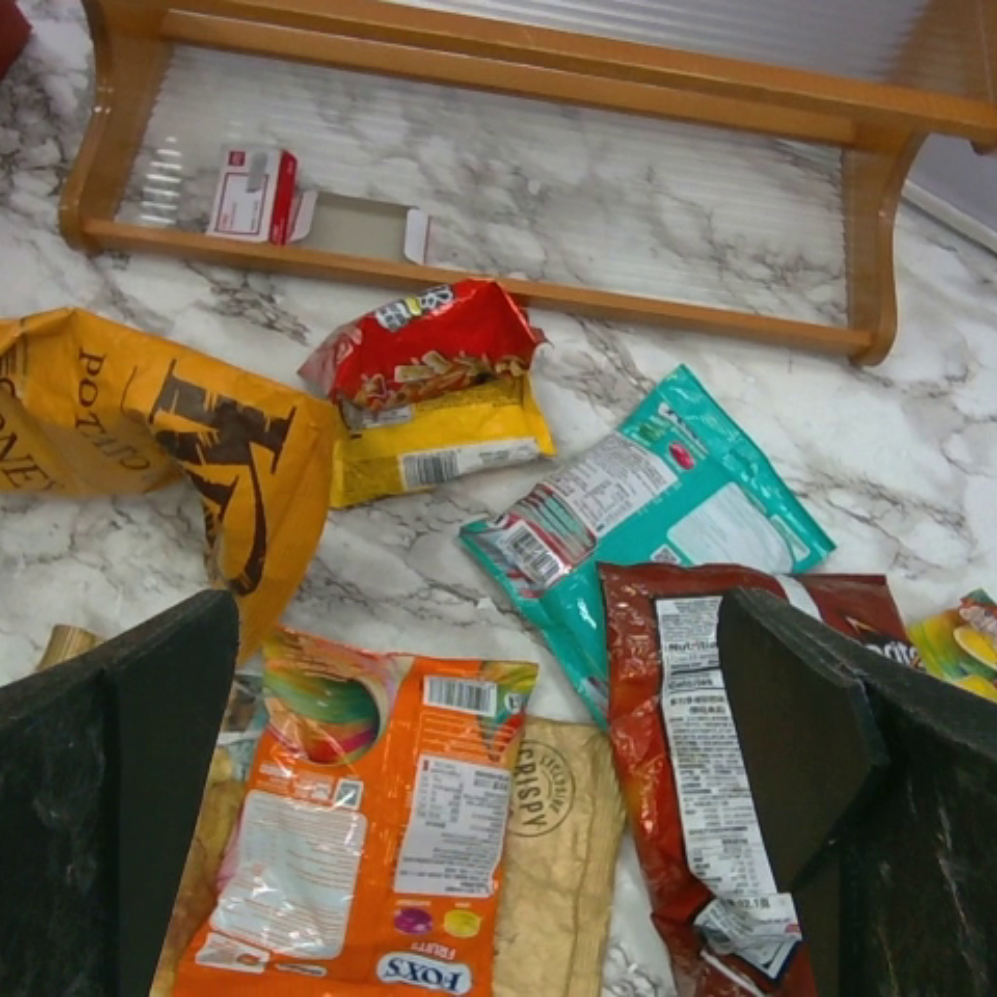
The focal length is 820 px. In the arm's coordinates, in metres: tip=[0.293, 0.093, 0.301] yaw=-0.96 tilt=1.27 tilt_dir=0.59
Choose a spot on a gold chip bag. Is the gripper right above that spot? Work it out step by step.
Gold chip bag: pixel (412, 447)
Spot straight below the gripper: (448, 744)
Offset right in the picture ≈ -0.023 m
Offset up in the picture ≈ 0.154 m
Picture right, in the arm's axes = (cos(yaw), sin(yaw)) = (cos(-0.96), sin(-0.96)) = (0.574, -0.819)
Picture up, in the arm's axes = (-sin(yaw), cos(yaw)) = (0.819, 0.574)
Move = offset right · picture right + offset up · picture up = -0.023 · (0.574, -0.819) + 0.154 · (0.819, 0.574) = (0.113, 0.107) m
Goal = tip + move = (0.293, 0.093) + (0.113, 0.107) = (0.406, 0.200) m
Length of the move = √(0.113² + 0.107²) = 0.156 m
Lined up (within 0.02 m)? 0.156 ≥ 0.02, so no
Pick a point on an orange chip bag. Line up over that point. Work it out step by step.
Orange chip bag: pixel (360, 873)
Spot straight below the gripper: (448, 744)
Offset right in the picture ≈ -0.038 m
Offset up in the picture ≈ -0.054 m
Picture right, in the arm's axes = (cos(yaw), sin(yaw)) = (cos(-0.96), sin(-0.96)) = (0.574, -0.819)
Picture up, in the arm's axes = (-sin(yaw), cos(yaw)) = (0.819, 0.574)
Move = offset right · picture right + offset up · picture up = -0.038 · (0.574, -0.819) + (-0.054) · (0.819, 0.574) = (-0.066, 0.000) m
Goal = tip + move = (0.293, 0.093) + (-0.066, 0.000) = (0.227, 0.093) m
Length of the move = √((-0.066)² + 0.000²) = 0.066 m
Lined up already (within 0.02 m)? 0.066 ≥ 0.02, so no
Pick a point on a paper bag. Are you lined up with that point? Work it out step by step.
Paper bag: pixel (57, 403)
Spot straight below the gripper: (448, 744)
Offset right in the picture ≈ -0.164 m
Offset up in the picture ≈ 0.125 m
Picture right, in the arm's axes = (cos(yaw), sin(yaw)) = (cos(-0.96), sin(-0.96)) = (0.574, -0.819)
Picture up, in the arm's axes = (-sin(yaw), cos(yaw)) = (0.819, 0.574)
Move = offset right · picture right + offset up · picture up = -0.164 · (0.574, -0.819) + 0.125 · (0.819, 0.574) = (0.008, 0.206) m
Goal = tip + move = (0.293, 0.093) + (0.008, 0.206) = (0.301, 0.299) m
Length of the move = √(0.008² + 0.206²) = 0.206 m
Lined up (within 0.02 m)? 0.206 ≥ 0.02, so no
